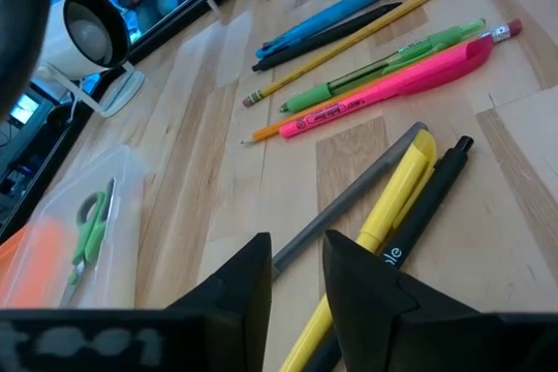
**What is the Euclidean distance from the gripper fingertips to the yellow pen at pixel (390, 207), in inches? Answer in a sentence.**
Right now, the yellow pen at pixel (390, 207) is 2.6 inches from the gripper tips.

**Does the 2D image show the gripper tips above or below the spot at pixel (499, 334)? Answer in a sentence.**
In the 2D image, the gripper tips are above the spot at pixel (499, 334).

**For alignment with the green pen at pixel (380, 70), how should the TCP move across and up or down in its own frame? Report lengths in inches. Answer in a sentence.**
To line the gripper up with the green pen at pixel (380, 70) in its own frame, it should move 2.5 inches to the right and 2.1 inches up.

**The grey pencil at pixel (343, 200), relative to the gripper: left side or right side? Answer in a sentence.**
Measured against the claw, the grey pencil at pixel (343, 200) lies right.

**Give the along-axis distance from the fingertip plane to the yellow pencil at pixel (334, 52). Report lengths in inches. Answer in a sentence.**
Only counting the approach direction, the yellow pencil at pixel (334, 52) is forward of the fingertip plane by 7.7 inches.

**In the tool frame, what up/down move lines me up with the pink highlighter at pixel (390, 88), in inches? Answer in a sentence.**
The up/down offset of the pink highlighter at pixel (390, 88) from the tool axis, in the end effector's frame, is 1.7 inches up.

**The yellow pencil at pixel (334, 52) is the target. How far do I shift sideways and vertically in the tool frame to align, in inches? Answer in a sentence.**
The sideways and vertical offset from the gripper's axis to the yellow pencil at pixel (334, 52) is 1.7 inches to the right and 2.7 inches up.

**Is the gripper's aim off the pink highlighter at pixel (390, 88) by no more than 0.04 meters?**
no

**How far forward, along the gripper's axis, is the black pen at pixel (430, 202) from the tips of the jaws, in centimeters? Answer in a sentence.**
Only counting the approach direction, the black pen at pixel (430, 202) is forward of the fingertip plane by 4.1 centimeters.

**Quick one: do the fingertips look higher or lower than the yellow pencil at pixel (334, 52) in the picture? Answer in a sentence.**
The fingertips are lower in the picture.

